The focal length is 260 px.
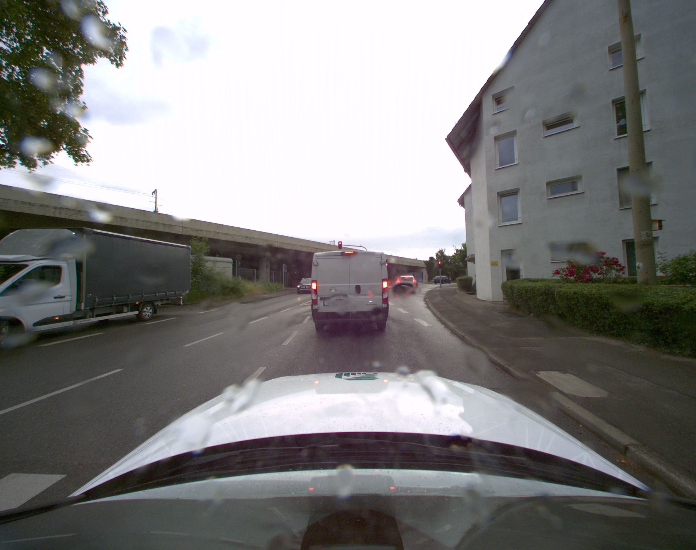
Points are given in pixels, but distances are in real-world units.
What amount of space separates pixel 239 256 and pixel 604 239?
37.9 metres

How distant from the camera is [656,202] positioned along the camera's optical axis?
9.25 meters

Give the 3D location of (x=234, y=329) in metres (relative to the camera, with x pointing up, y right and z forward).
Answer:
(-1.70, -3.68, 8.05)

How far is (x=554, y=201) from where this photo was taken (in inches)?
434

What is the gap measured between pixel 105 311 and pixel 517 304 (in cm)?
1482

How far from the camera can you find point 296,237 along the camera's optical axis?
3788 cm

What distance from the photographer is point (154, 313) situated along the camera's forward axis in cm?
1096

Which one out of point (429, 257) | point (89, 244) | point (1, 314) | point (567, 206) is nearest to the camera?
point (1, 314)

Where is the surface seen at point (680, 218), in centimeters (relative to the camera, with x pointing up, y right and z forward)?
(186, 1124, 894)

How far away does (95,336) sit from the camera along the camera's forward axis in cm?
750

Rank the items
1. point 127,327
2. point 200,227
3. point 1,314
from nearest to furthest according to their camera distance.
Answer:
point 1,314 → point 127,327 → point 200,227

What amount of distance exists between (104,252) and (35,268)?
1747 millimetres

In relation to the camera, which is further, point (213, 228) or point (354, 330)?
point (213, 228)

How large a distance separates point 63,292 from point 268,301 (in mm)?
11080

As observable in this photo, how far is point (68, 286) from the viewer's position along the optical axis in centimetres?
764

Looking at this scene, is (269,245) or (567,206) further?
(269,245)

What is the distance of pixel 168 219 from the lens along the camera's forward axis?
1009 inches

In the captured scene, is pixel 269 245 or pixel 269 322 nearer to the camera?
pixel 269 322

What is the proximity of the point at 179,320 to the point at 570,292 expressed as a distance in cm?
1262

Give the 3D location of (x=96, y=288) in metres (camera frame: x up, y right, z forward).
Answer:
(-0.47, -8.20, 8.32)

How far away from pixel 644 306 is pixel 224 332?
932 centimetres

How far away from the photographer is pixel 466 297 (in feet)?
49.7

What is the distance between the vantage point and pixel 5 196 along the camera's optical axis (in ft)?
59.5
